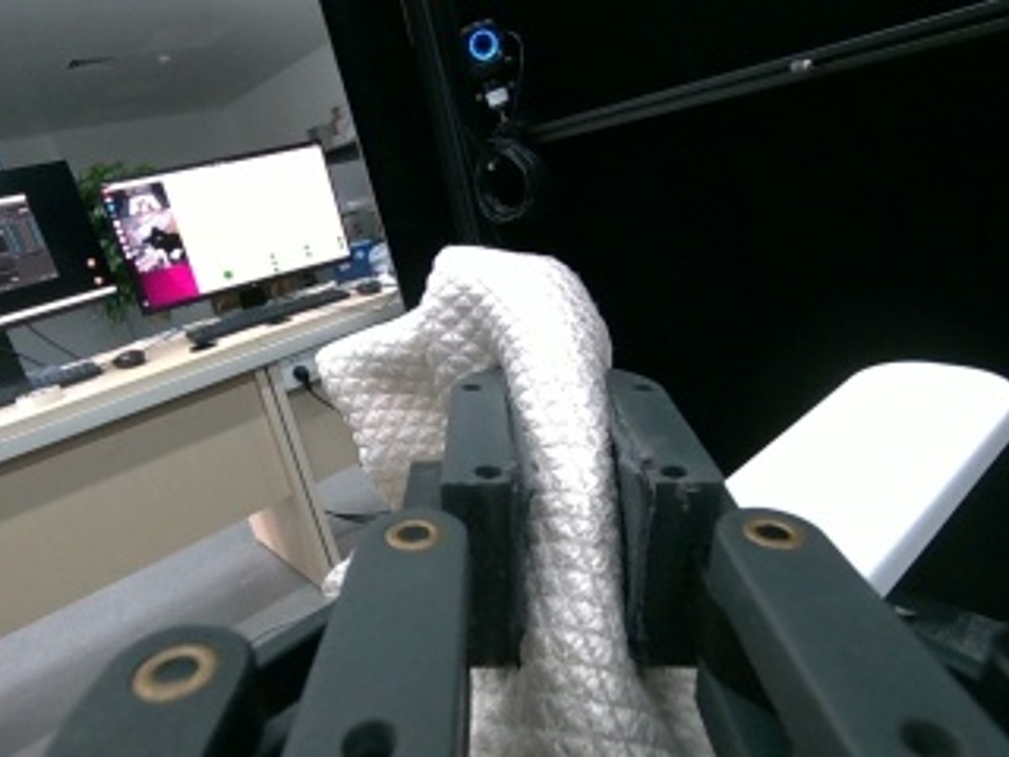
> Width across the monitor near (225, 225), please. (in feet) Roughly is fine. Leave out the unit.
1
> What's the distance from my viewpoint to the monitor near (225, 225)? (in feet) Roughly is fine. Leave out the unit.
6
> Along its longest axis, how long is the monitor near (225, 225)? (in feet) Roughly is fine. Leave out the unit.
2
